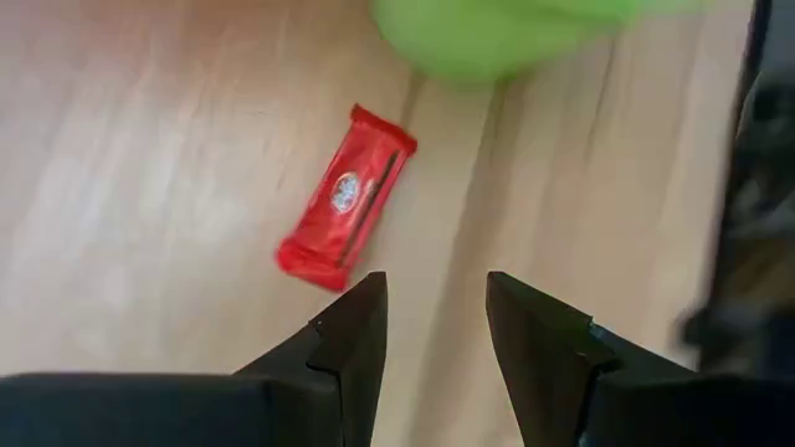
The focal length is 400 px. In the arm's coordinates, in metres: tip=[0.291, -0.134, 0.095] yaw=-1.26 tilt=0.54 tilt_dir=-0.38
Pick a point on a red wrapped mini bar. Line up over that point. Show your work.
Red wrapped mini bar: at (345, 198)
Where the gripper would land: (349, 276)
Offset right in the image ≈ -0.003 m
Offset up in the image ≈ 0.040 m
Image right, in the arm's axes = (cos(yaw), sin(yaw)) = (cos(-1.26), sin(-1.26)) = (0.306, -0.952)
Image up, in the arm's axes = (-sin(yaw), cos(yaw)) = (0.952, 0.306)
Move = offset right · image right + offset up · image up = -0.003 · (0.306, -0.952) + 0.040 · (0.952, 0.306) = (0.037, 0.015) m
New position = tip + move = (0.291, -0.134) + (0.037, 0.015) = (0.328, -0.119) m
Length of the move = √(0.037² + 0.015²) = 0.040 m
Already lined up (within 0.02 m)? 0.040 ≥ 0.02, so no
